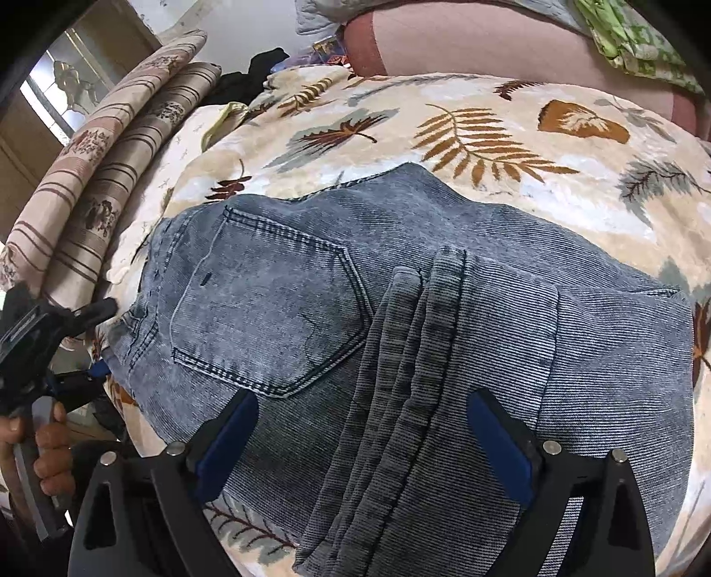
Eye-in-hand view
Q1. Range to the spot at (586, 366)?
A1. About 8.8 cm

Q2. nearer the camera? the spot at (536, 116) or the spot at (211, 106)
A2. The spot at (536, 116)

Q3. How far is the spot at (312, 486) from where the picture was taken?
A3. About 10.7 cm

